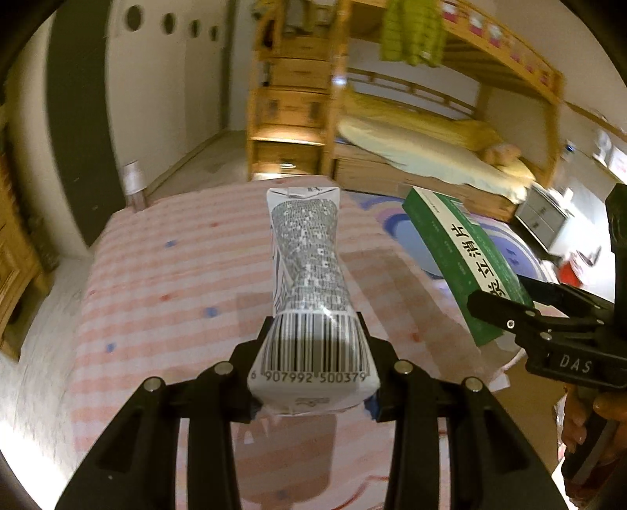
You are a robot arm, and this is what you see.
1. 11 cm — is pixel (439, 407) closer than that to the camera? Answer in JSON.
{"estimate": true}
2. What's the z-distance of pixel (217, 231) from the camera (centimeters)? Answer in JSON.
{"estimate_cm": 32.0}
3. At what distance from the camera does pixel (173, 370) appear (centimeters)? Answer in JSON.
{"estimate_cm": 17.4}
4. How far does the camera sit from pixel (416, 346) (centimeters)? Answer in JSON.
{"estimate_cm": 21.9}
5. How much distance lies between pixel (173, 370) and pixel (443, 228), point to point (centimeters)? Answer in JSON.
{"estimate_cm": 25.2}
